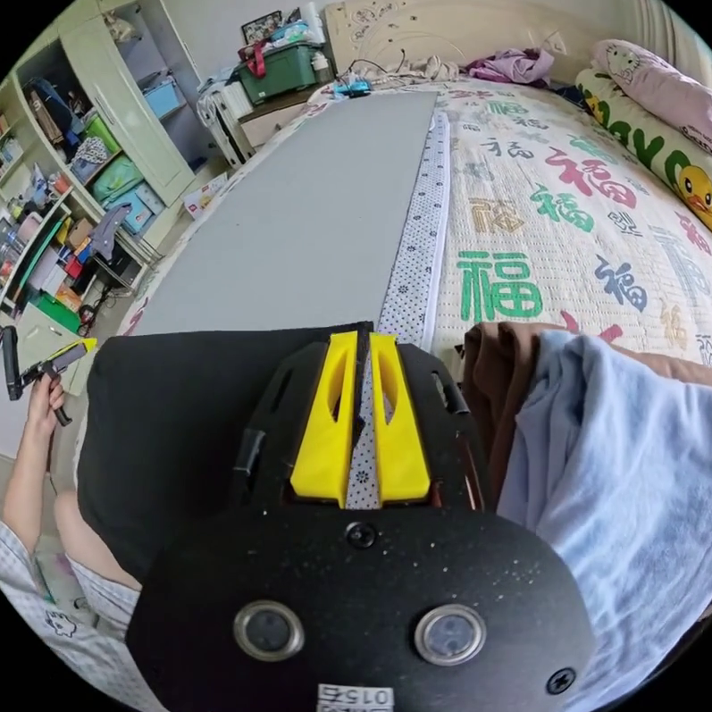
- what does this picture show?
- a black gripper with yellow fingers is held over a bed with folded clothes and a flat grey board on it.
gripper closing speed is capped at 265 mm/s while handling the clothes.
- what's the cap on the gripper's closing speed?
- the closing speed is capped at 265 mm/s.
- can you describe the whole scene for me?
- it's a bedroom seen through a wide round lens, with a gripper in front of a bed that has a colourful chinese character pattern on its cover. a grey board and some black, brown and light blue fabric lie on the bed, and a person on the left holds another gripper. cluttered shelves and a cabinet stand along the left side of the room.
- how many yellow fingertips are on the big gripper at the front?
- two fingertips
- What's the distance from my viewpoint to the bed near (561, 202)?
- ~32 centimeters
